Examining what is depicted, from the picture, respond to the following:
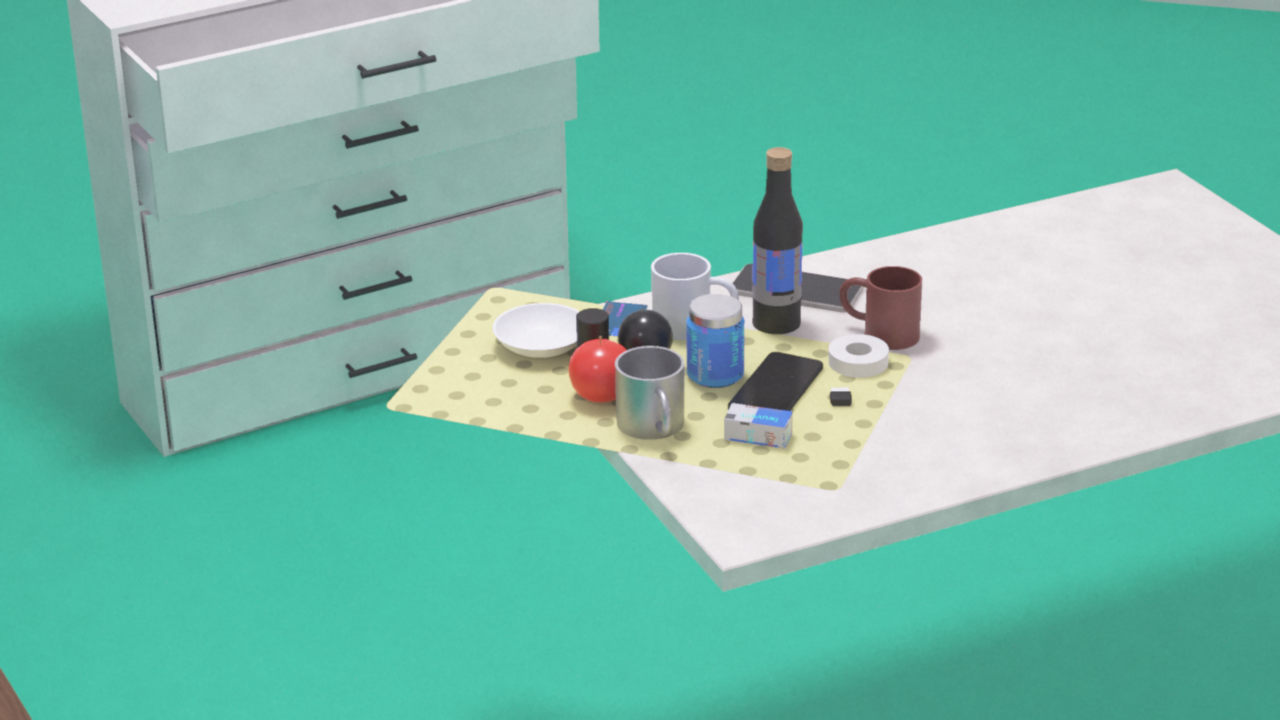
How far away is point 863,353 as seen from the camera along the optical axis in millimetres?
3049

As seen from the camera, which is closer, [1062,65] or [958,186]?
[958,186]

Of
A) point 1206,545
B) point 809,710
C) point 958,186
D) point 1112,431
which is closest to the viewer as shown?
point 1112,431

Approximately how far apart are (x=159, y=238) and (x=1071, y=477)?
1.60 m

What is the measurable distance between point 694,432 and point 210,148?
3.796 ft

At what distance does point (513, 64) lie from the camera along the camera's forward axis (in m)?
3.85

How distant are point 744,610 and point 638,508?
1.018 feet

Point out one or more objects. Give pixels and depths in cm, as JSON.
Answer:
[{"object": "phone", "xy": [778, 381], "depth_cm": 298.6}, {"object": "jar", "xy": [715, 341], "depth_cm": 295.3}]

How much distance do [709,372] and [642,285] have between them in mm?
1530

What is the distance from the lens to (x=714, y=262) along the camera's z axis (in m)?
4.57

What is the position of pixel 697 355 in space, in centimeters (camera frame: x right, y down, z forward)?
(6.7, -0.5, 297.1)

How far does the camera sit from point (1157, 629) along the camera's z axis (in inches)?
140.84

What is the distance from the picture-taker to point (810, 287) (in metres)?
3.19

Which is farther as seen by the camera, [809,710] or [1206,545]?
[1206,545]

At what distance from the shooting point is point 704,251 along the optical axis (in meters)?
4.61

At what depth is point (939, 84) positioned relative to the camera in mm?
5250

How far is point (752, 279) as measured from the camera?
3.21m

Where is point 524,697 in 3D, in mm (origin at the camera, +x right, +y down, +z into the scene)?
(-158, 461, 3459)
